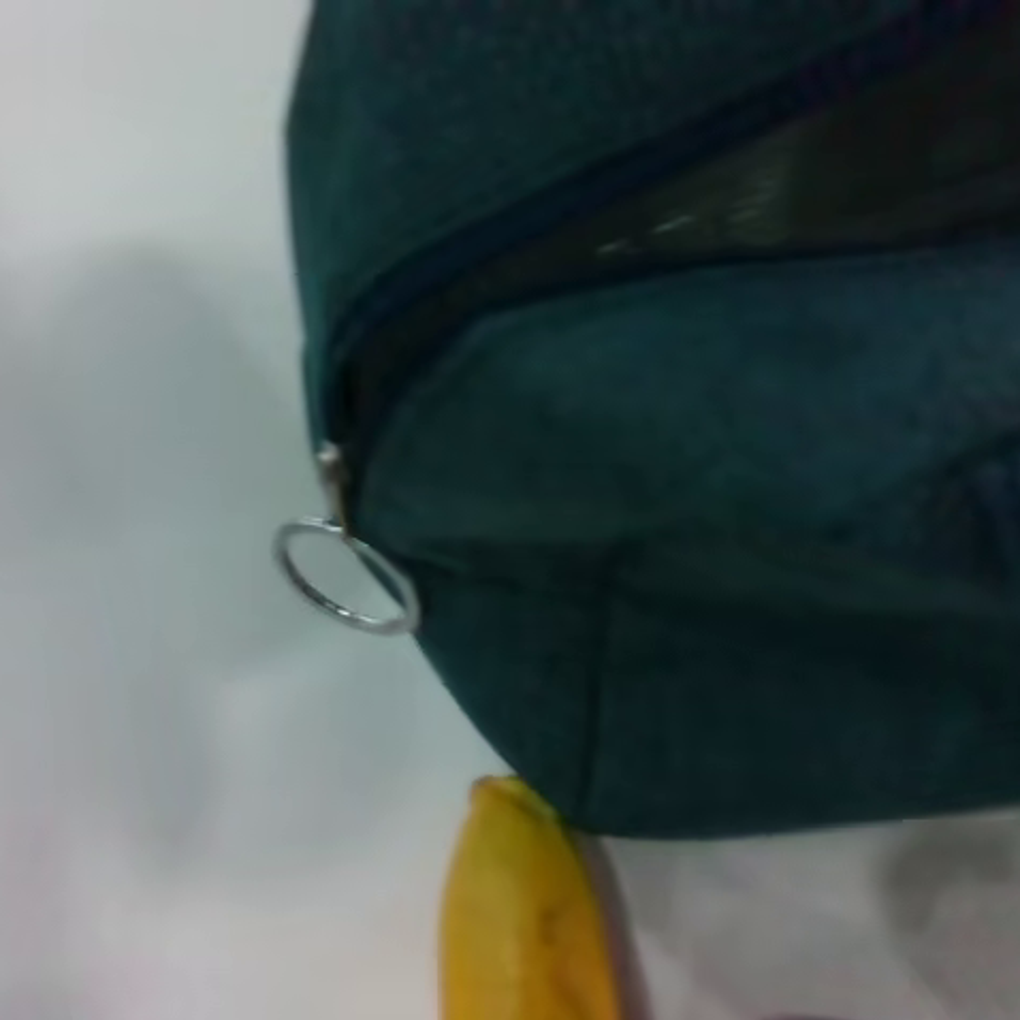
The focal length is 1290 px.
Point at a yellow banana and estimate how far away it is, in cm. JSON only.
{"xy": [523, 929], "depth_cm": 25.3}
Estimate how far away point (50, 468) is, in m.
0.338
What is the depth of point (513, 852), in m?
0.263
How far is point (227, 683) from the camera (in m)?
0.312
